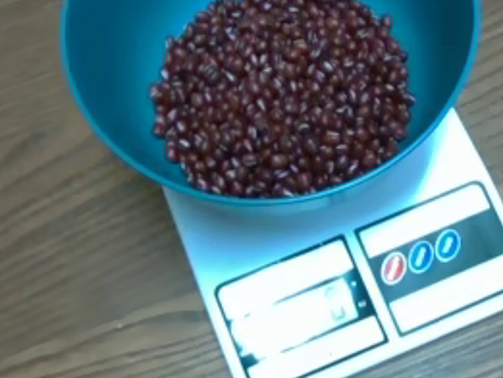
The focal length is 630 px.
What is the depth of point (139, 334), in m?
0.316
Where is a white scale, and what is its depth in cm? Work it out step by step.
Position in the image: (347, 280)
Opposite edges: (206, 304), (498, 198)
Span in the image = sqrt((498 - 206)^2 + (304 - 198)^2) = 311 px
Actual span: about 15.1 cm
Depth = focal length * actual span / span in the image = 630 * 15.1 / 311 = 30.6 cm
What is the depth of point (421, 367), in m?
0.306
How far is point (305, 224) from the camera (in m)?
0.305
